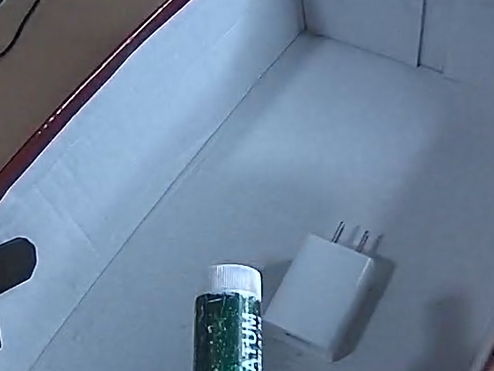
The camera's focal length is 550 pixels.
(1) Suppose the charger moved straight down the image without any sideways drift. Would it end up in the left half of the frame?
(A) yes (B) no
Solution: (B)
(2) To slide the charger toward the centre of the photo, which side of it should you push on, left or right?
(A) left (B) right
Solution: (B)
